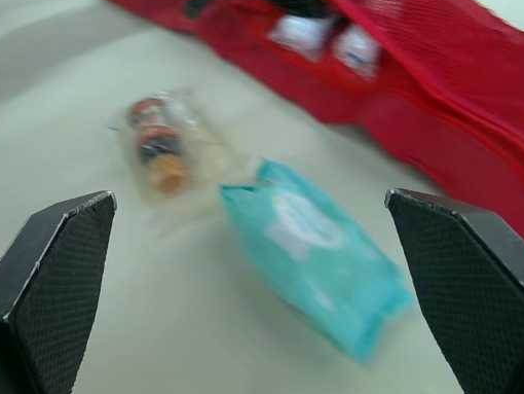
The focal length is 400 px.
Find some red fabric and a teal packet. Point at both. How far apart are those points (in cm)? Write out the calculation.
Red fabric: pixel (449, 105), depth ≈ 23.0 cm
Teal packet: pixel (312, 253), depth ≈ 17.9 cm
Difference across the image ≈ 12.0 cm
Depth difference = 23.0 − 17.9 = 5.1 cm
Total distance = √(difference across the image² + depth difference²) = √(12.0² + 5.1²) = 13.0 cm
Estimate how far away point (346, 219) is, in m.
0.19
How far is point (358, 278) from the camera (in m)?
0.17
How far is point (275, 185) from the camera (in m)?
0.20
